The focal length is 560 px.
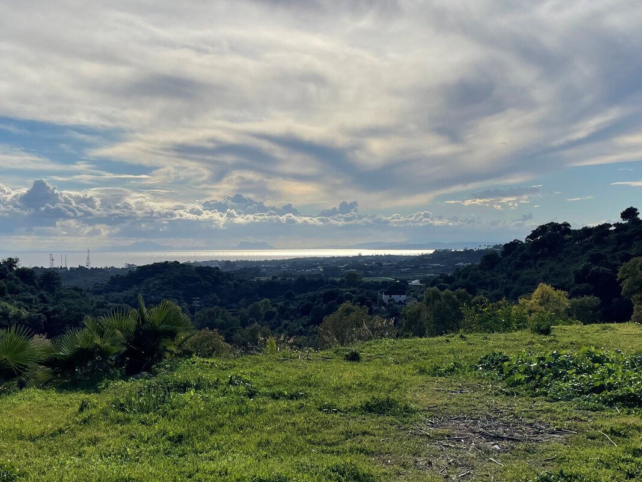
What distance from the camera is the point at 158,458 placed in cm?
626

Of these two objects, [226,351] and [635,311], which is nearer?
[226,351]

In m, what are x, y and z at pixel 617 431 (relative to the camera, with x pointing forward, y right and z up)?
(7.22, 3.75, -2.44)

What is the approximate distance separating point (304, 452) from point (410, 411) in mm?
2421

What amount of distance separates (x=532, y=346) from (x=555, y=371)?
407cm

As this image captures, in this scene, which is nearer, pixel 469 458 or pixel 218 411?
pixel 469 458

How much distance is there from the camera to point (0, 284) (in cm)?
6969

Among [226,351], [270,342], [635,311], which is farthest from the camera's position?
[635,311]

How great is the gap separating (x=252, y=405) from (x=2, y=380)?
5.18m

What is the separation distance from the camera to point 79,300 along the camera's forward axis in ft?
244

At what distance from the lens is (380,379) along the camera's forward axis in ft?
35.8

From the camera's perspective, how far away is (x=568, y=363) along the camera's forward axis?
10794 mm

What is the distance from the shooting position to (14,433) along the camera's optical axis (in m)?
7.09

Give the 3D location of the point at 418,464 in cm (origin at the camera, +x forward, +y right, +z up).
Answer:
(617, 108, -251)

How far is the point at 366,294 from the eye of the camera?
7347 centimetres

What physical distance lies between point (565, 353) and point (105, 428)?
29.9 feet

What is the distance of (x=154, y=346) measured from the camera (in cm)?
1237

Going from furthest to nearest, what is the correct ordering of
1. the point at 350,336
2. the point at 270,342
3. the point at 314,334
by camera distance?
the point at 314,334 > the point at 350,336 > the point at 270,342

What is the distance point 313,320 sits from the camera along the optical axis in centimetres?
6565

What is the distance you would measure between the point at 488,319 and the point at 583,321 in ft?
59.4

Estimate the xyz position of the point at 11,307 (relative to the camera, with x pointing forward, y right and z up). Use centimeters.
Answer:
(6369, -3700, -797)

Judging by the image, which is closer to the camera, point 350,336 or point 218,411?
point 218,411

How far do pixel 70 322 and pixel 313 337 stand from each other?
26.8m
